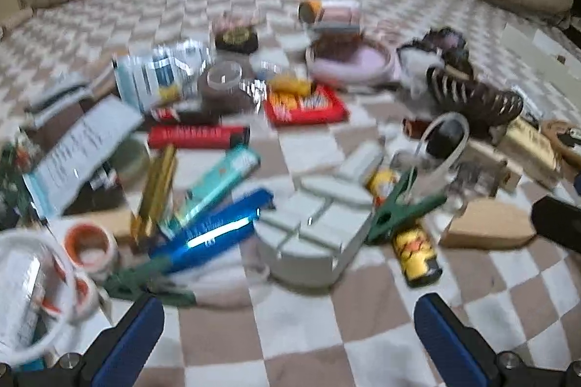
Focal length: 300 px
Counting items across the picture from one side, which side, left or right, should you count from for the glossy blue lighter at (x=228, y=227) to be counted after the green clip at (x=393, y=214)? Right
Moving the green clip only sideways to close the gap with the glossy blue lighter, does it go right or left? Left
